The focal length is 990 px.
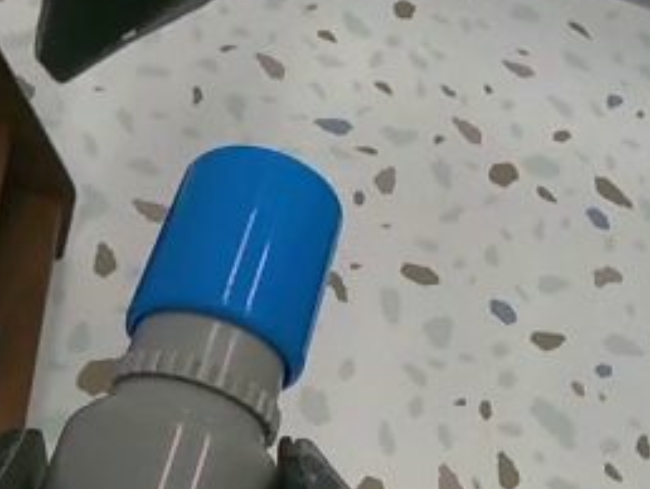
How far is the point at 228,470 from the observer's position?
122mm

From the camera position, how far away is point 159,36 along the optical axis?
1.835 ft

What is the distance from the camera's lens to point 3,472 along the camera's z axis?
4.59 inches

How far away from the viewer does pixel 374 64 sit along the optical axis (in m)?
0.597

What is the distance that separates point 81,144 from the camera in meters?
0.494

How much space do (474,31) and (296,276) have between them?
531 mm

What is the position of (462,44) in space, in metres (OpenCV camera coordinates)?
(0.084, -0.124, 0.633)

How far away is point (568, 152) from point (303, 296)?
0.482 m

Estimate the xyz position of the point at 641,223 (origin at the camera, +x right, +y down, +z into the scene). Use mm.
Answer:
(177, -11, 580)

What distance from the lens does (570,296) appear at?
1.736ft

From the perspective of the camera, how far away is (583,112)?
0.627 metres

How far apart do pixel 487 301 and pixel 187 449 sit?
1.321 feet

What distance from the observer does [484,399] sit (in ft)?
1.553

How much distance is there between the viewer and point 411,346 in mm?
479

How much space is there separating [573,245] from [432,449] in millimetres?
163

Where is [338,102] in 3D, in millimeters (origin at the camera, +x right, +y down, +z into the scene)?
(6, -80, 569)
